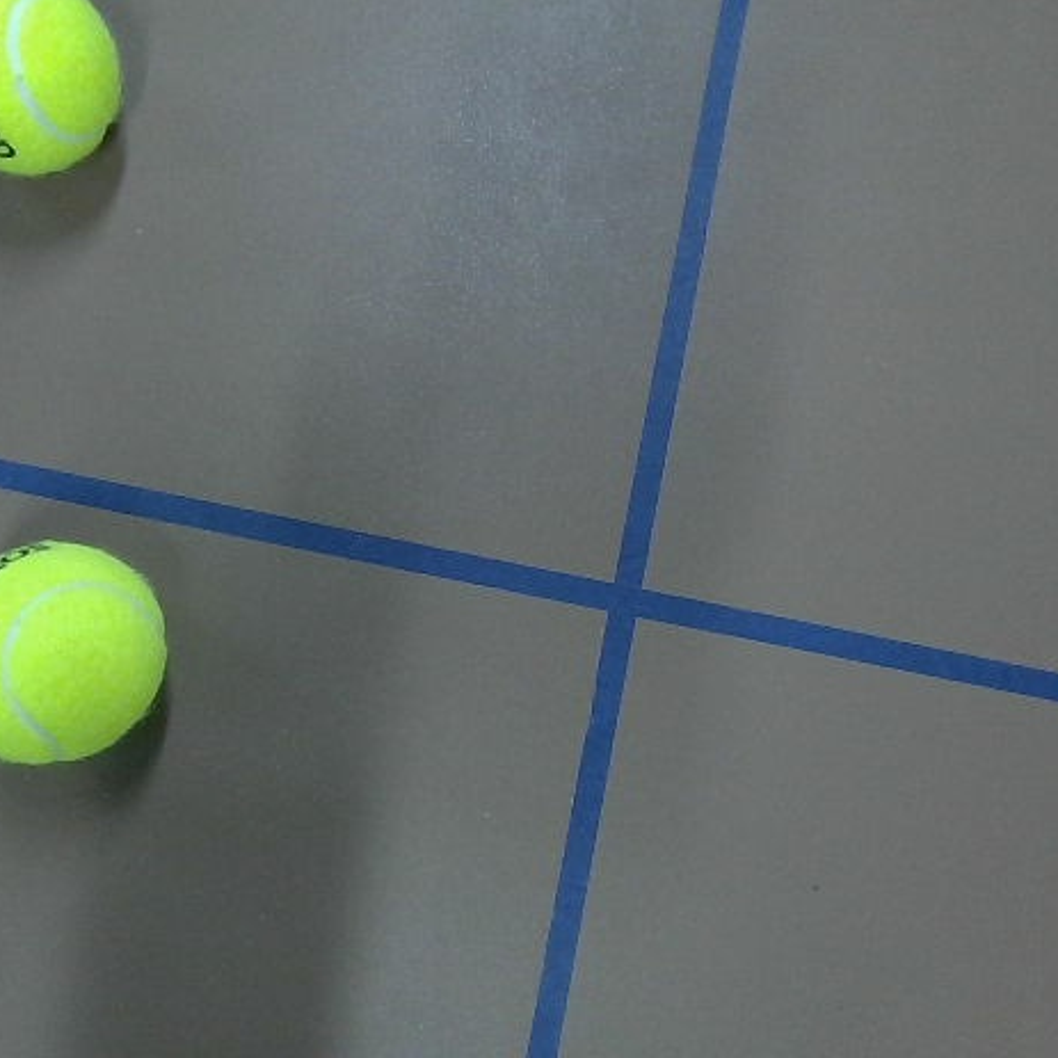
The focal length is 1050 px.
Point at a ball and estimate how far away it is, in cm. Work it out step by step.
Location: (51, 636)
Edges: (47, 540), (47, 762)
Size in the image = 762 - 540 = 222 px
Physical size ~ 6.7 cm
Distance = focal length * physical size / size in the image = 1050 * 6.7 / 222 = 31.7 cm
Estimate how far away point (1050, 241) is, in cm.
39.5
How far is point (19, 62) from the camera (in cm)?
32.7
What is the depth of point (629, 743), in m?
0.37
